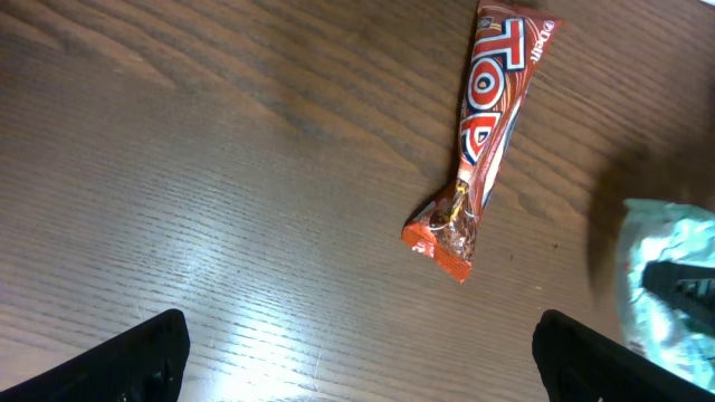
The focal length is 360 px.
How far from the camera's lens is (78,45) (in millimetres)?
201

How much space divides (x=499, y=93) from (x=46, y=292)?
0.304m

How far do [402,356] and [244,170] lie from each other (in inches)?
7.18

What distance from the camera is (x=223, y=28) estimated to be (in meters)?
0.212

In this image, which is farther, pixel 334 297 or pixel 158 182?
pixel 334 297

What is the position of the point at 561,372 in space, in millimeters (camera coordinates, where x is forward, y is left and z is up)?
(83, -46, -39)

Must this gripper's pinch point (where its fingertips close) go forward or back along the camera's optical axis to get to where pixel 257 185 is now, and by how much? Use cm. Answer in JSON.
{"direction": "forward", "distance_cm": 13.9}

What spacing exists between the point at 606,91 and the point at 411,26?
155mm

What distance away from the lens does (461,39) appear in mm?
238

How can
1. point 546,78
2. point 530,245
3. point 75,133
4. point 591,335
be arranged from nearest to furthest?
point 591,335, point 75,133, point 546,78, point 530,245

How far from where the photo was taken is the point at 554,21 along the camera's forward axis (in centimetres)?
21.1

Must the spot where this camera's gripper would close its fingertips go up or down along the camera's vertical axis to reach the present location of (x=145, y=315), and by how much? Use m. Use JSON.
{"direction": "down", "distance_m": 0.041}

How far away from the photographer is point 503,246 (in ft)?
0.904

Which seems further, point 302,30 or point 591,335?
point 302,30

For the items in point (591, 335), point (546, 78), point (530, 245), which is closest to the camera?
point (591, 335)

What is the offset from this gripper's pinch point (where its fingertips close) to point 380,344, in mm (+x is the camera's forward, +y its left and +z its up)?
(179, -16, -74)

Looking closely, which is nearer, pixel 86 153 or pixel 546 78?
pixel 86 153

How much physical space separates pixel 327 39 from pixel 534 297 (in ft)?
0.814

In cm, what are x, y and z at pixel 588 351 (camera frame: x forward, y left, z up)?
(7.3, -4.6, -3.0)

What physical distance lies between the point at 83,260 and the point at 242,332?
11.0 centimetres

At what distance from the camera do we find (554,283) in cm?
29.1

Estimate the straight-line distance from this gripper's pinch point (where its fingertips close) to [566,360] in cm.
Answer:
4.9

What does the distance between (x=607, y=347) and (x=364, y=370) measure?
0.764ft

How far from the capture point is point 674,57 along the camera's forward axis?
0.884 ft

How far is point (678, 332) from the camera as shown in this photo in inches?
8.23

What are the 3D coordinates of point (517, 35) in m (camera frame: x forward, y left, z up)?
(0.214, -0.093, 0.099)

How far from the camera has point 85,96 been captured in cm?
20.6
